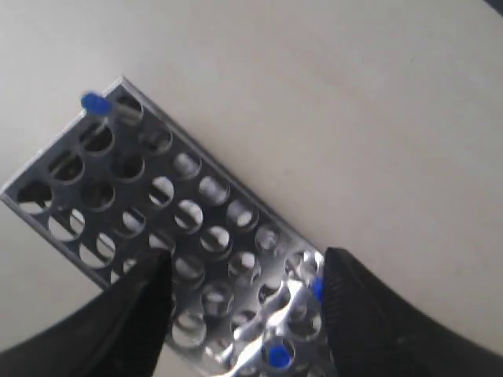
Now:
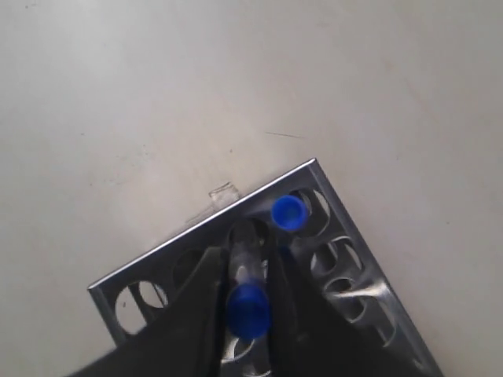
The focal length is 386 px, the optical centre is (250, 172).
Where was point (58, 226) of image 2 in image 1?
out of view
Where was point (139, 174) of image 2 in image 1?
[29, 138]
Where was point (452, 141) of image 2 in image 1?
[253, 50]
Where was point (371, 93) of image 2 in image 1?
[187, 31]
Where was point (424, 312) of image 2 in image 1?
[266, 172]
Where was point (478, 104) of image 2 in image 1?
[265, 19]
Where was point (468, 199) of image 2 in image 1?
[276, 87]
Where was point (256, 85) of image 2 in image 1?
[99, 47]
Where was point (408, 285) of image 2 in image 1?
[250, 157]
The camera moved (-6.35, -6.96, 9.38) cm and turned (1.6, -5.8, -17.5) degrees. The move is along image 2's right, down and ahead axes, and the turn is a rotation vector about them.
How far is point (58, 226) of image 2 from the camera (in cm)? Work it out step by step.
In image 1: out of view, so can't triangulate
Depth by eye ≈ 24.4 cm
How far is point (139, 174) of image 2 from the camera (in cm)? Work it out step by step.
In image 1: (29, 138)
Lens distortion: small
With the camera's turn undone = (29, 138) rotated by (-1.6, 5.8, 17.5) degrees = (96, 94)
Disparity in y = 94 - 174 = -80 px
Pixels from centre = 94 - 172 = -78 px
Depth = (focal length · move down - pixels from centre · move ahead) / disparity = (386 · (-6.96) - (-78) · 9.38) / (-80) = (-2686.56 - (-731.64)) / (-80) = -1954.92 / (-80) = 24.4 cm
